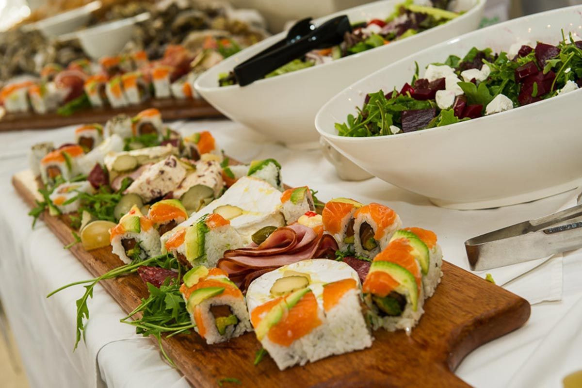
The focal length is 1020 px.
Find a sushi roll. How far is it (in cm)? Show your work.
Location: (308, 311)
Endpoints: (249, 311), (361, 311)
Span in pixels = 361 - 249 = 112 px
Real span: about 5.5 cm
Distance = focal length * real span / span in pixels = 1020 * 5.5 / 112 = 50.1 cm
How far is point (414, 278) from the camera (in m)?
0.51
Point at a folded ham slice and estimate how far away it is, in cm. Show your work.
Location: (276, 253)
Endpoints: (220, 268), (331, 236)
Span in pixels = sqrt((331 - 220)^2 + (268 - 236)^2) = 116 px
Real span: about 6.6 cm
Distance = focal length * real span / span in pixels = 1020 * 6.6 / 116 = 58.0 cm
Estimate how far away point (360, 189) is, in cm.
73.3
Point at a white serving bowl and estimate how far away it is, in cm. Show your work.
Location: (108, 37)
Endpoints: (82, 48), (149, 17)
Span in pixels = sqrt((149 - 82)^2 + (48 - 17)^2) = 74 px
Real span: about 10.9 cm
Distance = focal length * real span / span in pixels = 1020 * 10.9 / 74 = 150.2 cm
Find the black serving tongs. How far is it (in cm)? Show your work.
Location: (293, 47)
Endpoints: (235, 75), (348, 20)
Span in pixels = sqrt((348 - 235)^2 + (75 - 20)^2) = 126 px
Real span: about 10.0 cm
Distance = focal length * real span / span in pixels = 1020 * 10.0 / 126 = 81.0 cm
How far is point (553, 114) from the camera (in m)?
0.56
